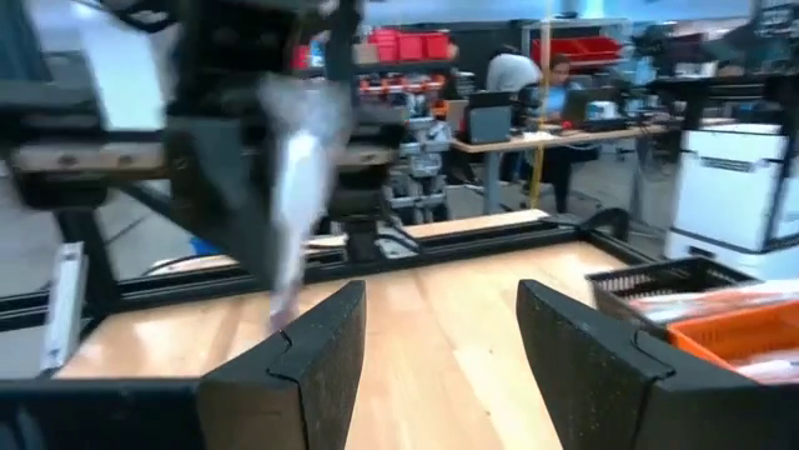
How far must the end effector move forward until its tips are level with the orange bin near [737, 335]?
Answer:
200 millimetres
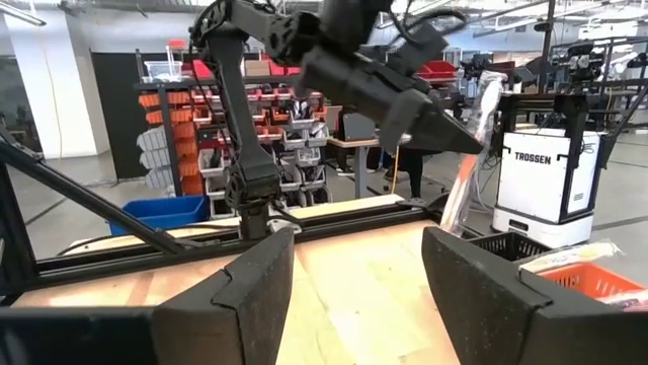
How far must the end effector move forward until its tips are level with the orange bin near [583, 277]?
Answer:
231 millimetres
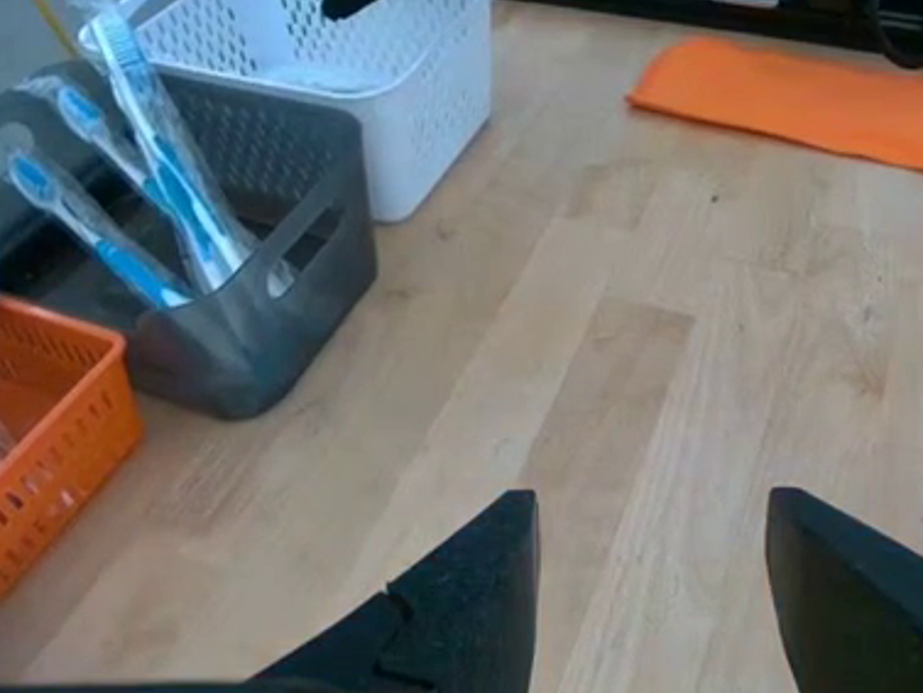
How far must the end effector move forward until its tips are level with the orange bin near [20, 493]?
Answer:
164 millimetres
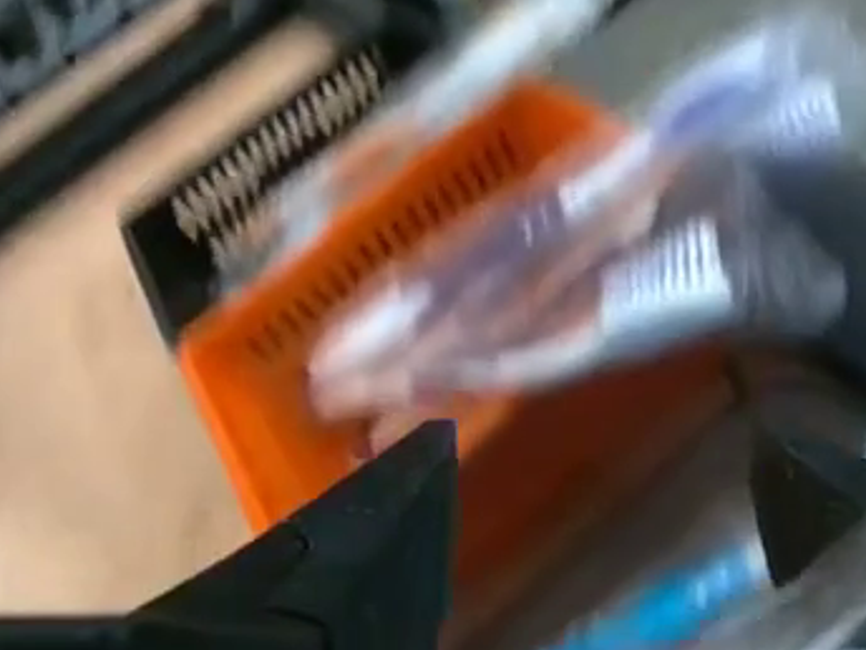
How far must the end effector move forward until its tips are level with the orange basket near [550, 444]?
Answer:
88 millimetres
